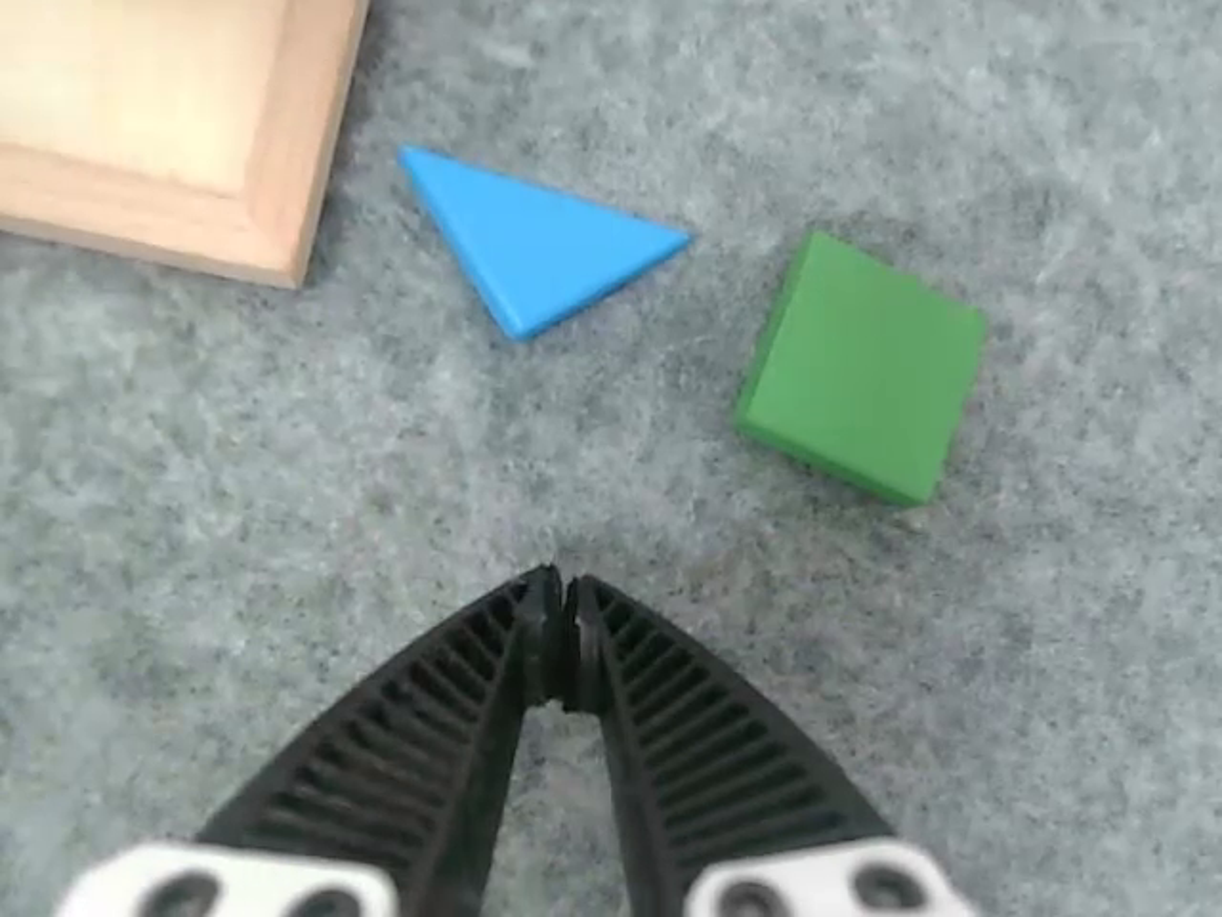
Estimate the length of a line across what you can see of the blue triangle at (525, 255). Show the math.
Actual span ~ 2.4 cm
Edges: (503, 329), (547, 187)
Span in the image = sqrt((547 - 503)**2 + (329 - 187)**2) = 149 px
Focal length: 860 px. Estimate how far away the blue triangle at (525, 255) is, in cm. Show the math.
Distance from the camera = focal length * actual span / span in the image = 860 * 2.4 / 149 = 13.9 cm
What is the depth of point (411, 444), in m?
0.136
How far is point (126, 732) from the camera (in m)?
0.124
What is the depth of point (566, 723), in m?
0.136
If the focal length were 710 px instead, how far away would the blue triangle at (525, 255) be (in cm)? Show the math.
Distance from the camera = focal length * actual span / span in the image = 710 * 2.4 / 149 = 11.4 cm
